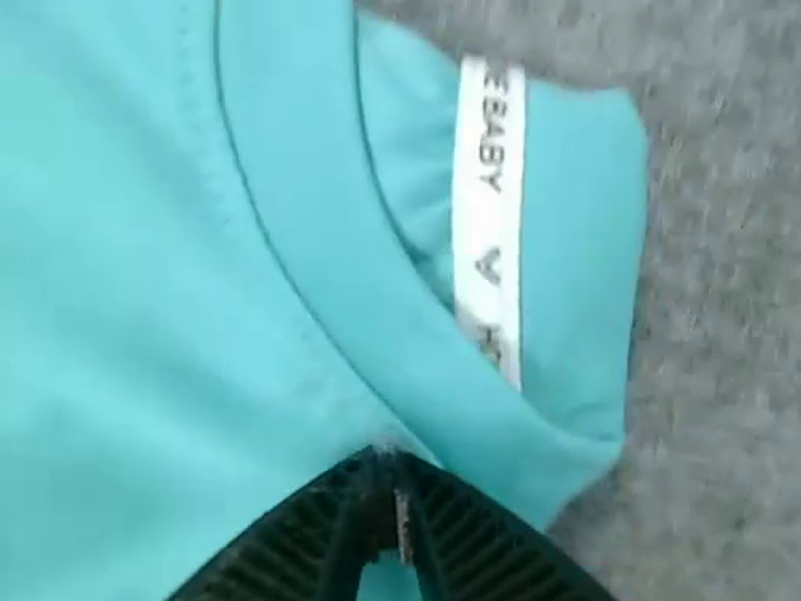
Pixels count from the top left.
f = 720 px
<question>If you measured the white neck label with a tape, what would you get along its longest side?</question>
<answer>~53 mm</answer>
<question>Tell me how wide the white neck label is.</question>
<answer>~13 mm</answer>
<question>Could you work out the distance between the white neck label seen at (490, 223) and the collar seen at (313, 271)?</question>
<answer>~34 mm</answer>
